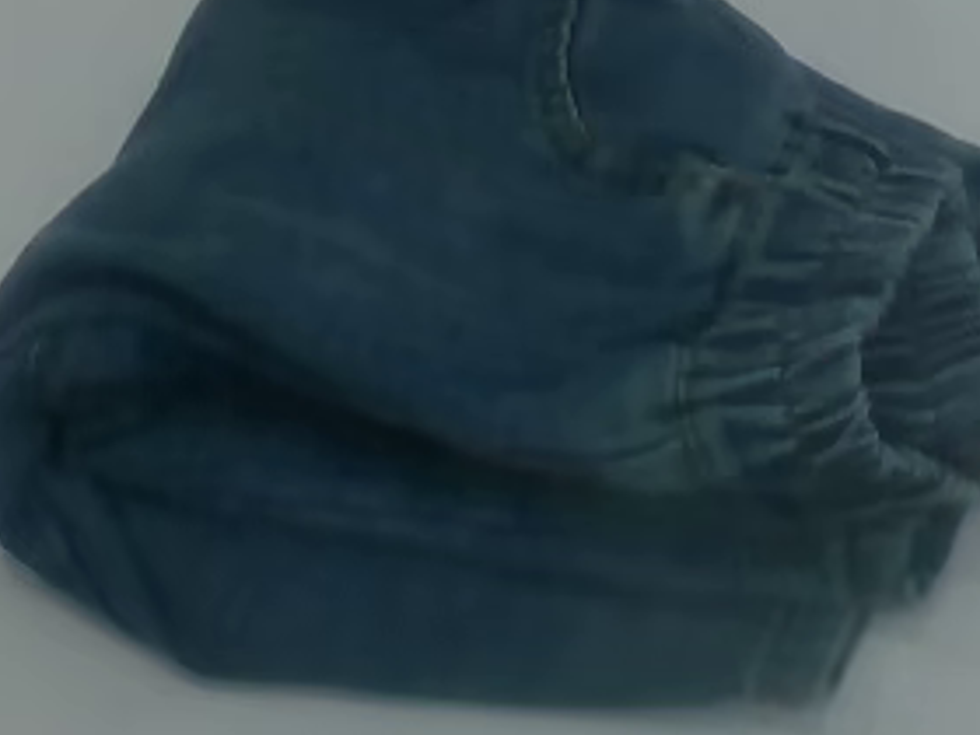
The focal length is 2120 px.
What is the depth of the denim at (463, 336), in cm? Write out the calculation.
Real span ~ 24.1 cm
Edges: (116, 158), (931, 577)
Span in the image = sqrt((931 - 116)**2 + (577 - 158)**2) = 916 px
Distance = focal length * real span / span in the image = 2120 * 24.1 / 916 = 55.8 cm
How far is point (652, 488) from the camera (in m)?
0.491
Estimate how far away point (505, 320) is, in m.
0.514
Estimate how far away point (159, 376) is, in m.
0.524
